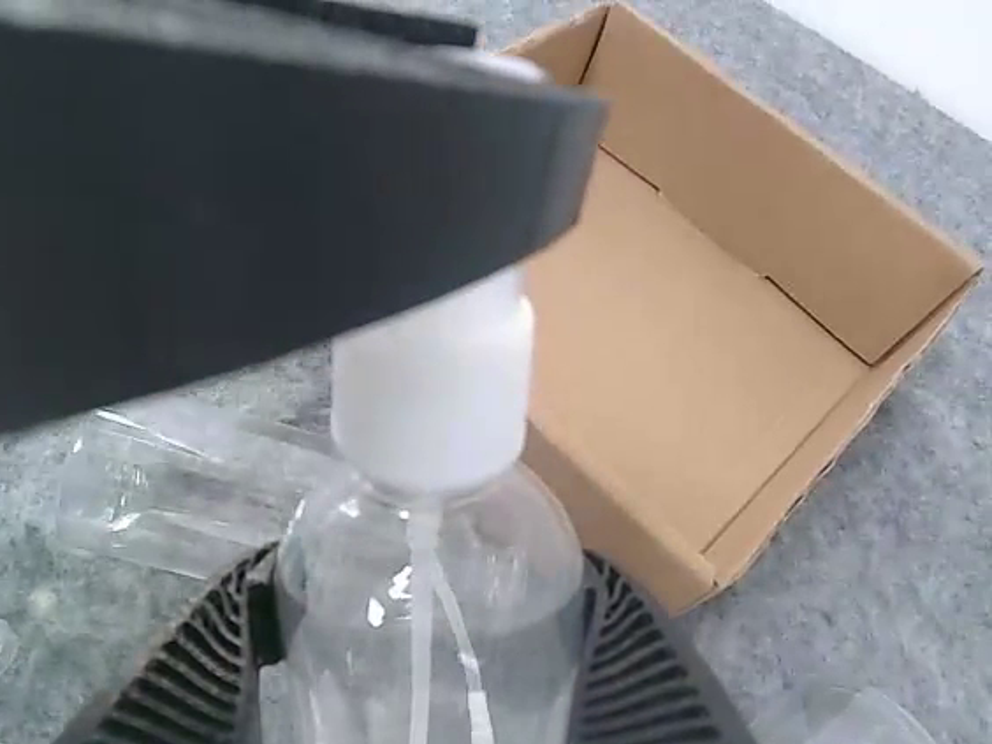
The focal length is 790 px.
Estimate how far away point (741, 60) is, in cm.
39.5
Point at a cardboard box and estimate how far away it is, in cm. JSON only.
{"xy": [736, 299], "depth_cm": 30.0}
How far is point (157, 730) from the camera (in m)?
0.088
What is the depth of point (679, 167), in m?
0.305
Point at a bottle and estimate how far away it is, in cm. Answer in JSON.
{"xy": [431, 567], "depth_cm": 10.6}
